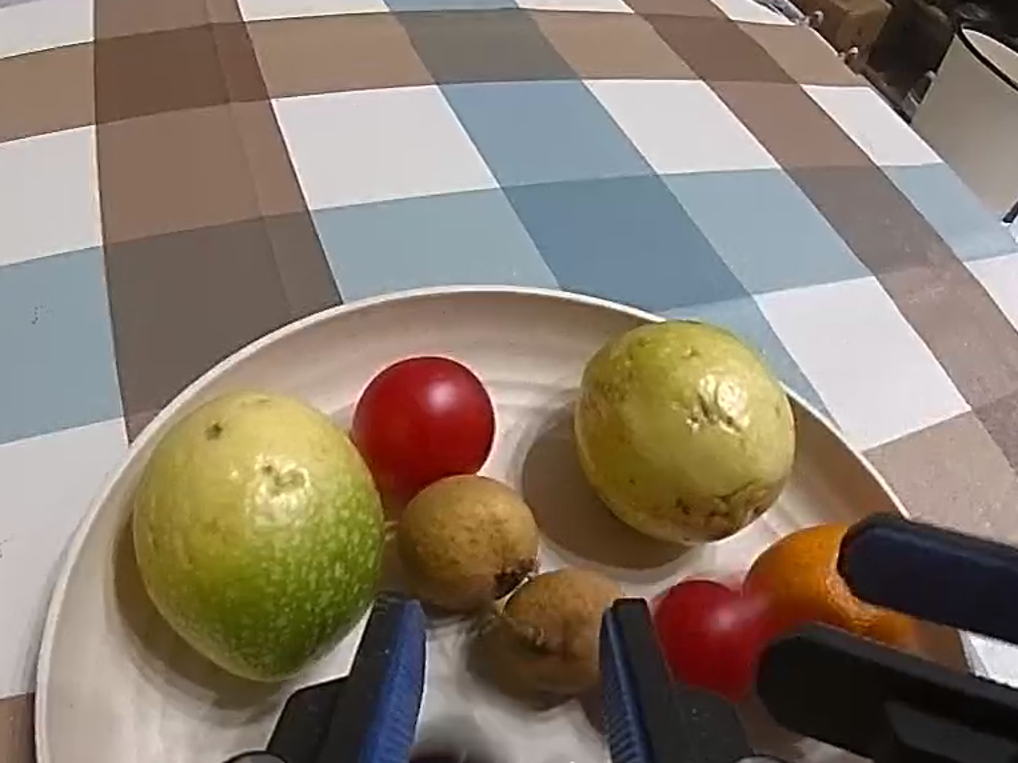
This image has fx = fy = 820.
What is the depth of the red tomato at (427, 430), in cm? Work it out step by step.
Actual size ≈ 2.6 cm
Edges: (398, 362), (447, 476)
Size in the image = √((447 - 398)² + (476 - 362)²) = 124 px
Depth = focal length · actual size / size in the image = 820 · 2.6 / 124 = 17.2 cm
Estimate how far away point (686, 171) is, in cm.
30.2
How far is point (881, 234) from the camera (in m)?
0.31
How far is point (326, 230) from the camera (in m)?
0.24
